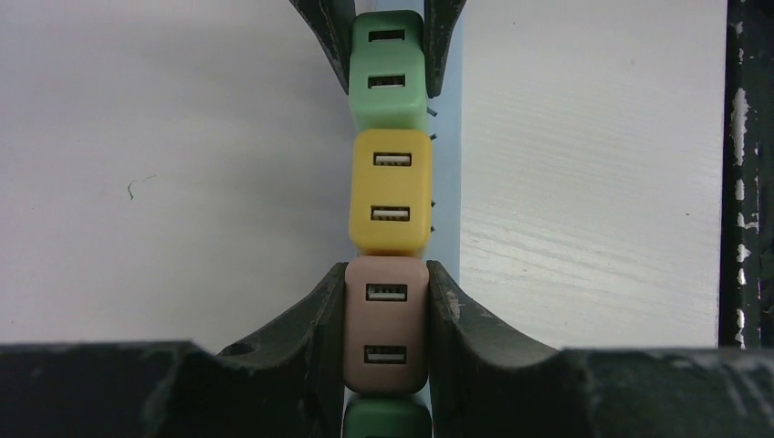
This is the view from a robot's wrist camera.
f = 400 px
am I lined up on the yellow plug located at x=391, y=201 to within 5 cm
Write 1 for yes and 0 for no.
1
